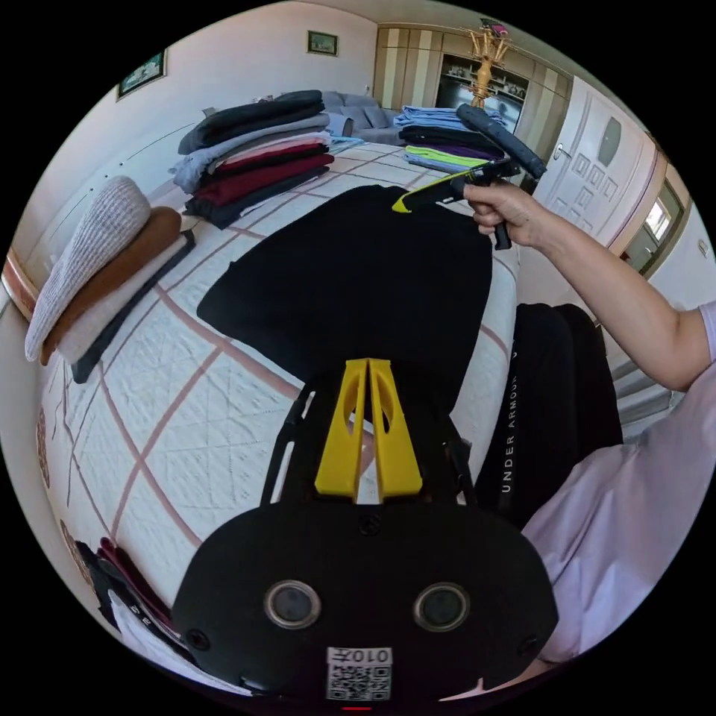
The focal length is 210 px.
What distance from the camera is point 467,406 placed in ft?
0.81

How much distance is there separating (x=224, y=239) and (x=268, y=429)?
0.45 m

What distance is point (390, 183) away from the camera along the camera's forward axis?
0.51 metres

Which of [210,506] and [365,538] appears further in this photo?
[210,506]

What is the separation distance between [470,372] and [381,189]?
473 mm

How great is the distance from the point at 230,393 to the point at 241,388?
1.7 centimetres

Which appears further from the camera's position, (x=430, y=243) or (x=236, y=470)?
(x=430, y=243)

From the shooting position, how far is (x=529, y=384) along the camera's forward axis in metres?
0.32

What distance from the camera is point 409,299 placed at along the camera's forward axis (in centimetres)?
27.9

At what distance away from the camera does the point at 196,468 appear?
191mm

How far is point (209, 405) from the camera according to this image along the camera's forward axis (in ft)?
0.74

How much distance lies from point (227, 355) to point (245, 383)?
0.186 feet

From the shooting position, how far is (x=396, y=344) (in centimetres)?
25.3

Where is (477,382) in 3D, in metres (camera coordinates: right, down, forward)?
(0.161, 0.022, 0.260)

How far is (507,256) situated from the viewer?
0.39m

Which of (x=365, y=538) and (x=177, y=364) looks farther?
(x=177, y=364)

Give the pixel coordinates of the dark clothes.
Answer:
[112,582]

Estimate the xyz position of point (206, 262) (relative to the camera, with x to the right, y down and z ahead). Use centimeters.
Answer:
(-32.6, -22.1, 34.2)
